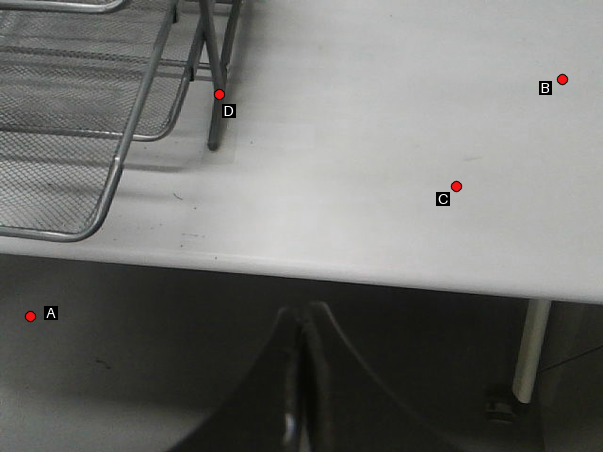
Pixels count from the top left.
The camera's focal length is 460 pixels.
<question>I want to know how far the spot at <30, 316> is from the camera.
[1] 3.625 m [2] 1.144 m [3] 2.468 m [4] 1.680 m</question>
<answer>[2]</answer>
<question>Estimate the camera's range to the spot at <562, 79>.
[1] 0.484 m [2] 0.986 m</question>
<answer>[1]</answer>
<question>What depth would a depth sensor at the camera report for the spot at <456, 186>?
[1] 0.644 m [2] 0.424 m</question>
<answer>[2]</answer>
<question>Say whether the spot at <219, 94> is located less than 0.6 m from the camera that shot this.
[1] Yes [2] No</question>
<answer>[1]</answer>
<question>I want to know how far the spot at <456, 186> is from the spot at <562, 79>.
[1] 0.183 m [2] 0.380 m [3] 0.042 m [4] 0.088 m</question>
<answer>[1]</answer>
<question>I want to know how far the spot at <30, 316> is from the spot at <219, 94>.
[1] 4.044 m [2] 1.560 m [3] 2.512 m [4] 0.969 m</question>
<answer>[4]</answer>
